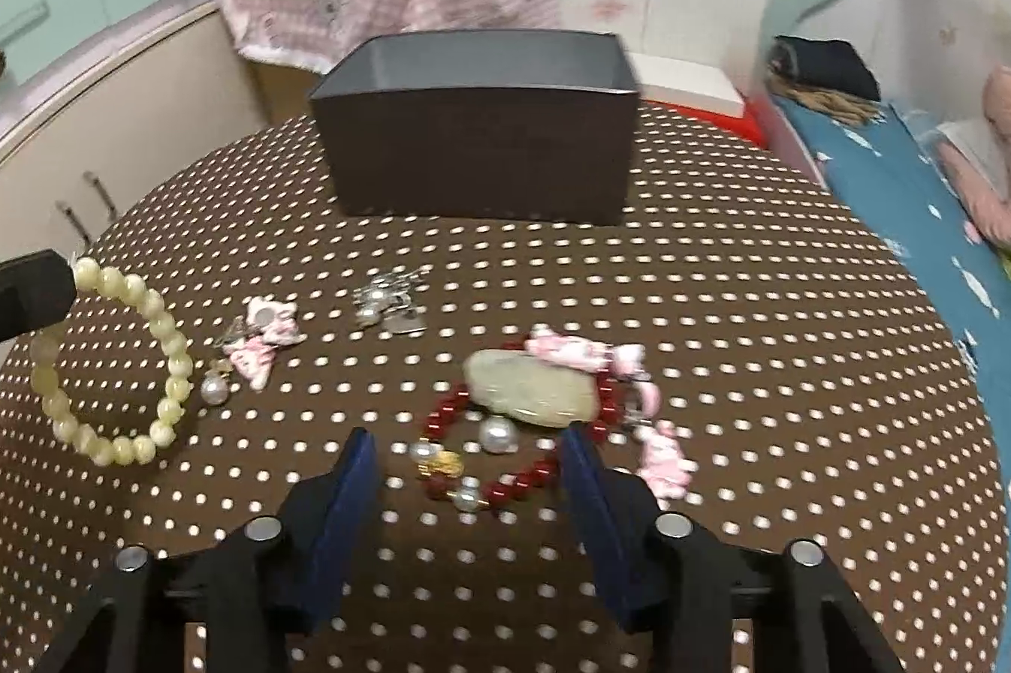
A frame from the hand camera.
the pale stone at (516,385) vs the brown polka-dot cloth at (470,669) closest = brown polka-dot cloth
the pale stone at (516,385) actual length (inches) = 1.8
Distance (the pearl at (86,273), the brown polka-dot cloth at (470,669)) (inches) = 6.1
